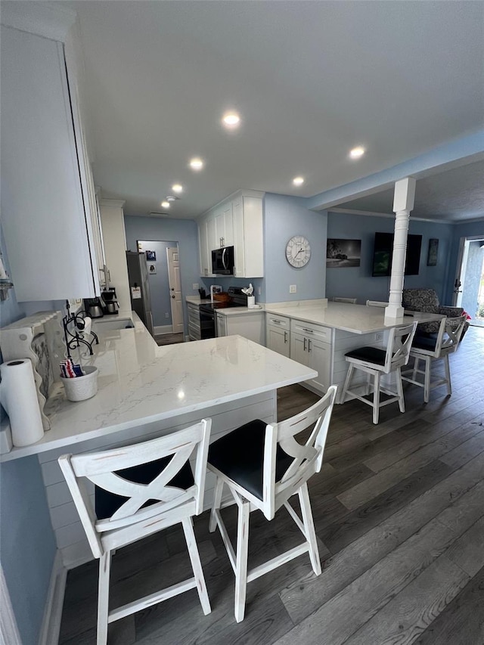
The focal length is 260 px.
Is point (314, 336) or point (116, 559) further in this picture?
point (314, 336)

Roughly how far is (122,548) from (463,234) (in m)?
8.58

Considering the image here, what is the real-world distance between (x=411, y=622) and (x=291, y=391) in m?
2.19

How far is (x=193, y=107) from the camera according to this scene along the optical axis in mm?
1705

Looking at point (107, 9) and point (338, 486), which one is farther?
point (338, 486)

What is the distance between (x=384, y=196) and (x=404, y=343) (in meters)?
2.66

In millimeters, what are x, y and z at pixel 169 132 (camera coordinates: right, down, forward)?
(-564, -1468, 2004)

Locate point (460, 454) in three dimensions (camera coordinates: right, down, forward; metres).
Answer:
(1.74, 1.05, 2.05)

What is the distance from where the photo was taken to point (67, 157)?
106 cm

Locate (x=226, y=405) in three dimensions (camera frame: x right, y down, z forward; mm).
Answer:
(-93, 498, 1552)

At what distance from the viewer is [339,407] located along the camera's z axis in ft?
9.25

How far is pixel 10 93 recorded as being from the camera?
0.95m

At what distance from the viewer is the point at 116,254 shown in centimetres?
378

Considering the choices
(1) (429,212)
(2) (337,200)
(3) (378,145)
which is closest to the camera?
(3) (378,145)

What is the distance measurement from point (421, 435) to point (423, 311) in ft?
12.8

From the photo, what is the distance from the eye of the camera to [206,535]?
4.89 ft

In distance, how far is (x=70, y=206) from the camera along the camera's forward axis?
3.58 ft

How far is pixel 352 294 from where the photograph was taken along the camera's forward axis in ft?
17.4

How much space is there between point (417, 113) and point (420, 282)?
5.56 m

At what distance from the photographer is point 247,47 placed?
4.16 ft

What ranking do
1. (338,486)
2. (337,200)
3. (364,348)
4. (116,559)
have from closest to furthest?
(116,559) → (338,486) → (364,348) → (337,200)

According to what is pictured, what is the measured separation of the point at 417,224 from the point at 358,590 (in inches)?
271

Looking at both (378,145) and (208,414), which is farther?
(378,145)
